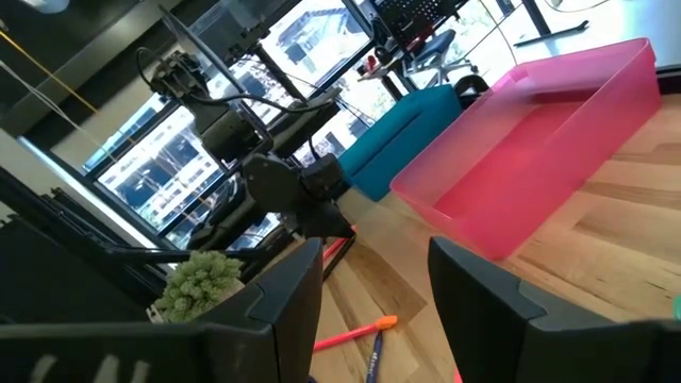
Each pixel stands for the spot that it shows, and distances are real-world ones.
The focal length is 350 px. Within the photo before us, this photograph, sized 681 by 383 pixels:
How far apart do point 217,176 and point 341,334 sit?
355.3 centimetres

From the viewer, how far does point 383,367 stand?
1.082 feet

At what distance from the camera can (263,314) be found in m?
0.061

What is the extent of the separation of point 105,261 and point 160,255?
3.83 inches

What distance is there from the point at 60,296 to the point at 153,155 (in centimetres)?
319.7

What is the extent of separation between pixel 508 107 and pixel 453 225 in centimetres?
26.7

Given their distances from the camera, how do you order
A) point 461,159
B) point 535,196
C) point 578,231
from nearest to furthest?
point 578,231, point 535,196, point 461,159

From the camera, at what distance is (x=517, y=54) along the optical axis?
10.516ft

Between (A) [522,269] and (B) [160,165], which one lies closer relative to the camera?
(A) [522,269]

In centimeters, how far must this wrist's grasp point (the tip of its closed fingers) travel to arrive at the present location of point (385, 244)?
39.8

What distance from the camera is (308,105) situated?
120.9 cm

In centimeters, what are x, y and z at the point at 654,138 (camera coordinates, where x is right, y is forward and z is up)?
(28.6, 31.8, 5.0)

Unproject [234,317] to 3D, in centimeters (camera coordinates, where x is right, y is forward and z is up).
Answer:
(-2.0, 5.9, -2.2)

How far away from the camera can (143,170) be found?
345.3cm

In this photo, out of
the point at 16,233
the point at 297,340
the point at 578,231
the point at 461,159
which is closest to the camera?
the point at 297,340

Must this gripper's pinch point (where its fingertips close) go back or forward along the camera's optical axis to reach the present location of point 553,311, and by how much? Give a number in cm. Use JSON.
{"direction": "back", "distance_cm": 4.7}

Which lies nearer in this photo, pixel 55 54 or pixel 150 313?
pixel 150 313

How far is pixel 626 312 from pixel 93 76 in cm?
394.3

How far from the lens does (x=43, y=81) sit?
9.629ft

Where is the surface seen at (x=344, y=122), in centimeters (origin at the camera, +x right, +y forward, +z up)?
(-3.7, 352.4, 70.8)

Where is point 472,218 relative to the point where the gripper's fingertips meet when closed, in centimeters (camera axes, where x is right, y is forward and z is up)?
(10.1, 19.9, -0.5)

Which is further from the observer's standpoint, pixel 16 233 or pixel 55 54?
pixel 55 54

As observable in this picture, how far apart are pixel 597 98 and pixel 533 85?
0.638ft

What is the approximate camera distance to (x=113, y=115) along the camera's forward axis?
3.231 m

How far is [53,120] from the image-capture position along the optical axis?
10.051ft

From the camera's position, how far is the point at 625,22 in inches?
92.72

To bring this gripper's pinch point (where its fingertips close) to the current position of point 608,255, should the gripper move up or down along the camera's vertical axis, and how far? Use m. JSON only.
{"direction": "down", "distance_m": 0.031}
